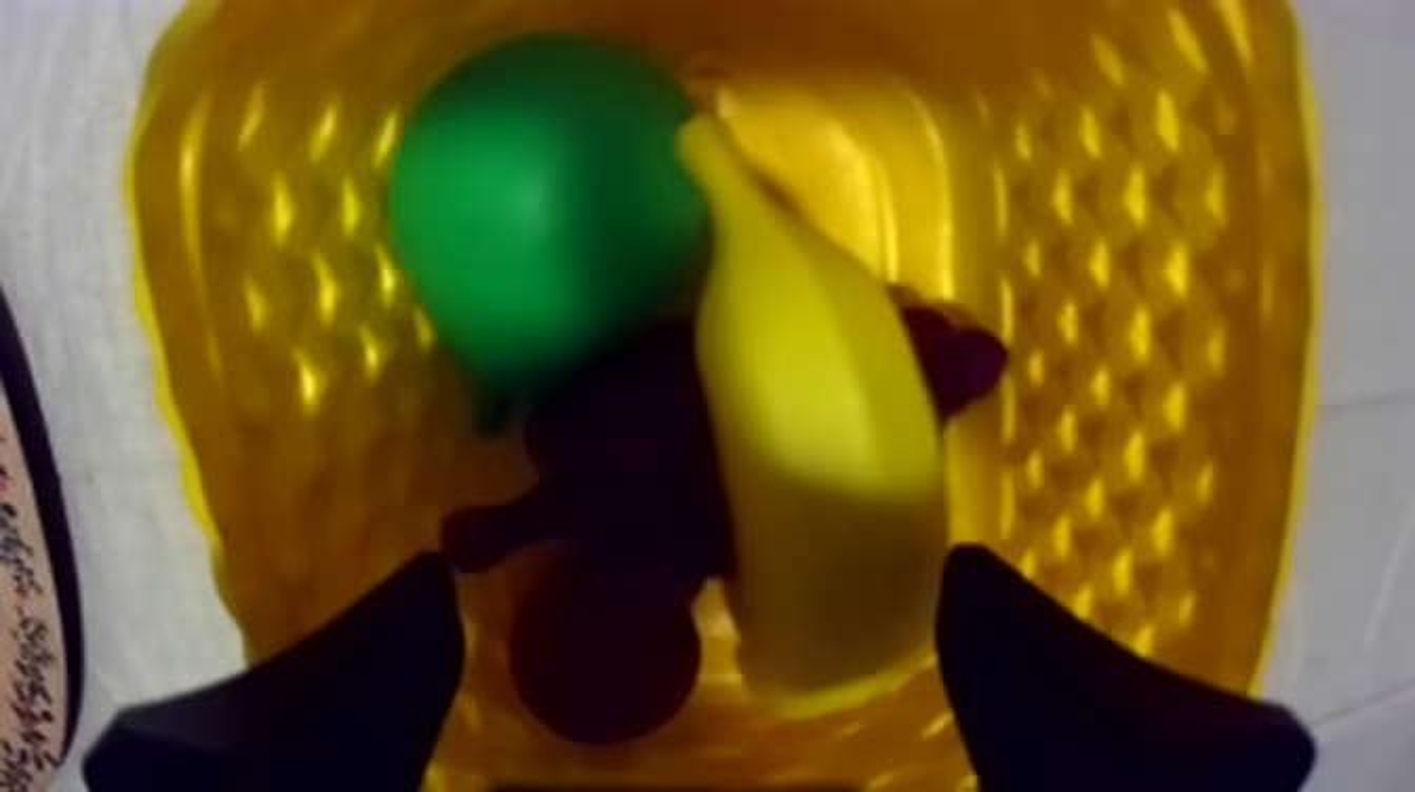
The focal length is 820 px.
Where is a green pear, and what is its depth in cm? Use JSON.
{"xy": [542, 199], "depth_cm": 12.9}
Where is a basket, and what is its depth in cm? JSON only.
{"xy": [1117, 253], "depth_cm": 16.3}
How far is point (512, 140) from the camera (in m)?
0.13
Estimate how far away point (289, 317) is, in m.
0.12
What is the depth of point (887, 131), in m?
0.19
